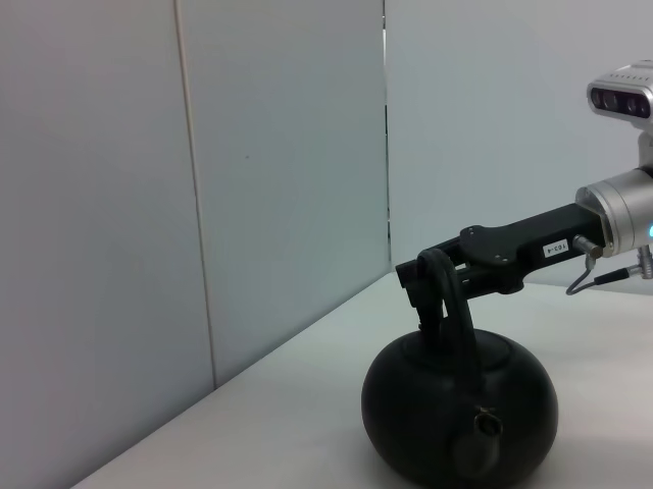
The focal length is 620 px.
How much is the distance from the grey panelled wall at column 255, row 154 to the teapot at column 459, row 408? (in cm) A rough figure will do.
~34 centimeters
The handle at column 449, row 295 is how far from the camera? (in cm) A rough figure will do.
~41 centimeters
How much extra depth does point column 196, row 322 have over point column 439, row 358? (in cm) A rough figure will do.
~15 centimeters
